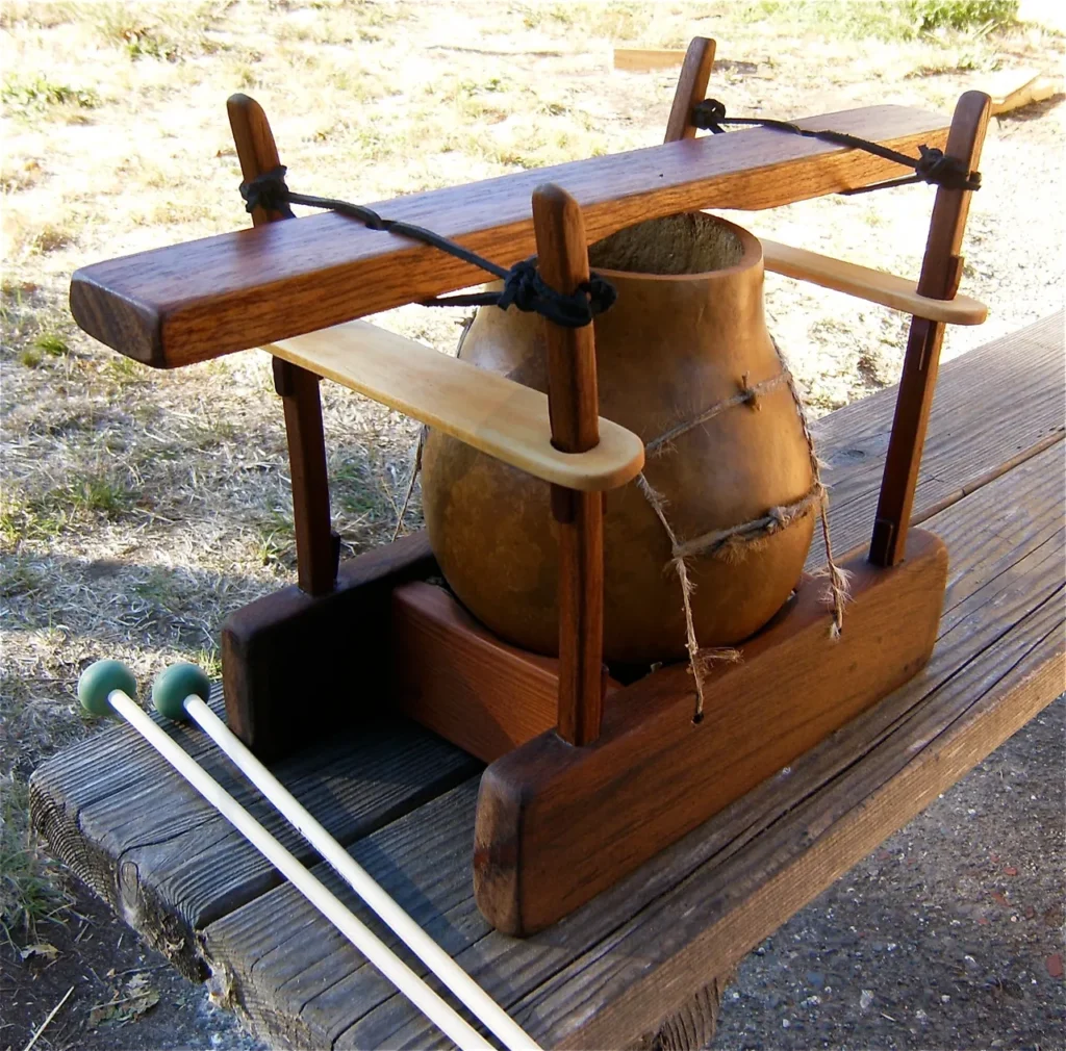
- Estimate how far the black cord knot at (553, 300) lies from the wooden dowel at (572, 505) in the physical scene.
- 7.9 centimetres
